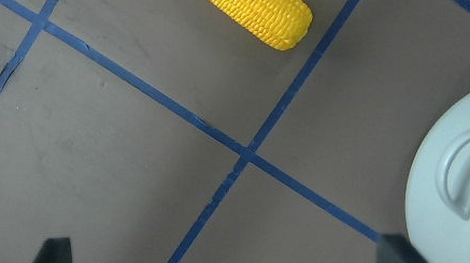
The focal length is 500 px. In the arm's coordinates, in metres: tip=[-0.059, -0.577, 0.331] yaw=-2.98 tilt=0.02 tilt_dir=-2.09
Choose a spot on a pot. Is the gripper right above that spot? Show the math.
Pot: pixel (464, 190)
Spot straight below the gripper: (191, 97)
Error right in the picture ≈ 0.205 m
Error up in the picture ≈ -0.058 m
Picture right, in the arm's axes = (cos(yaw), sin(yaw)) = (cos(-2.98), sin(-2.98)) = (-0.987, -0.161)
Picture up, in the arm's axes = (-sin(yaw), cos(yaw)) = (0.161, -0.987)
Move = error right · picture right + error up · picture up = 0.205 · (-0.987, -0.161) + (-0.058) · (0.161, -0.987) = (-0.212, 0.024) m
Target = tip + move = (-0.059, -0.577) + (-0.212, 0.024) = (-0.271, -0.553) m
Length of the move = √((-0.212)² + 0.024²) = 0.213 m
Lined up (within 0.02 m)? 0.213 ≥ 0.02, so no
